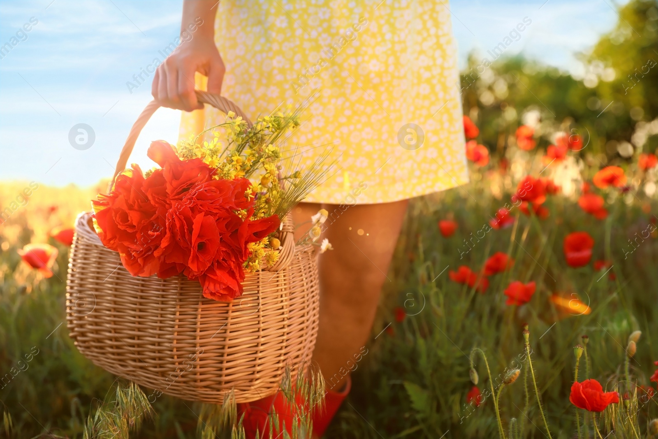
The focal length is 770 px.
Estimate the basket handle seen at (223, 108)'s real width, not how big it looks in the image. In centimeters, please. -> 30.0 centimeters.
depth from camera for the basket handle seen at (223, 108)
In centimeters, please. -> 116.4 centimeters.
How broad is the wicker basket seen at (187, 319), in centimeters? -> 36.9 centimeters.
